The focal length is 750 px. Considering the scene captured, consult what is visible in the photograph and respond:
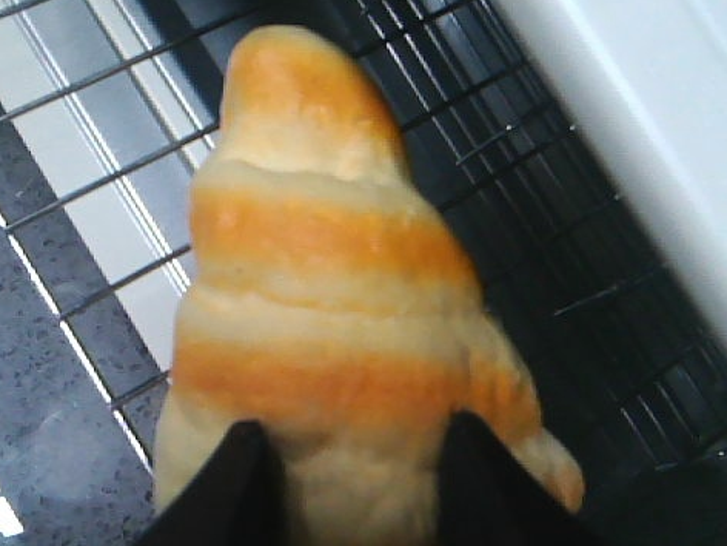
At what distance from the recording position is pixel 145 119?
0.22m

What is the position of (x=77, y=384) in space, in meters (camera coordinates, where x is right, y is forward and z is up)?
(-0.086, 0.229, -0.034)

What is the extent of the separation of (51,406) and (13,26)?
0.11m

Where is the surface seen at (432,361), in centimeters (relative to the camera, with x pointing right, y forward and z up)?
(1.0, 10.9, -1.3)

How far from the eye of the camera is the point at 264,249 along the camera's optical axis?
110mm

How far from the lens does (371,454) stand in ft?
0.35

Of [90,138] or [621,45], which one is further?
[90,138]

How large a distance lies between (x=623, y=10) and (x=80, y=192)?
0.17m

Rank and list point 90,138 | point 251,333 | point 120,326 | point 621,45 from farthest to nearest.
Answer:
point 120,326
point 90,138
point 251,333
point 621,45

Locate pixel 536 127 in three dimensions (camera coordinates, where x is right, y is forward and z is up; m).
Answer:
(0.062, 0.269, 0.052)

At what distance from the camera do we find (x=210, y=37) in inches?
9.04

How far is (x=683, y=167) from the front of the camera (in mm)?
70

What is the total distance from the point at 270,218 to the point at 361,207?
13mm

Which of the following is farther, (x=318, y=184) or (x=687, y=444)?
(x=687, y=444)

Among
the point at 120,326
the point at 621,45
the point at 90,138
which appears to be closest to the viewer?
the point at 621,45

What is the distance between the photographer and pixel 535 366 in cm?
24.7

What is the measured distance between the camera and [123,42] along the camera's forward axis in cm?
21.7

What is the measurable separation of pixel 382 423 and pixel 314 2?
0.18 meters

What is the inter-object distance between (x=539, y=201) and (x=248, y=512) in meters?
0.19

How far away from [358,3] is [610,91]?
200 mm

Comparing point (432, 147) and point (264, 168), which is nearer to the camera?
point (264, 168)

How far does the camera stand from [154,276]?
0.685 feet

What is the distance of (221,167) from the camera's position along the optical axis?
0.12 m
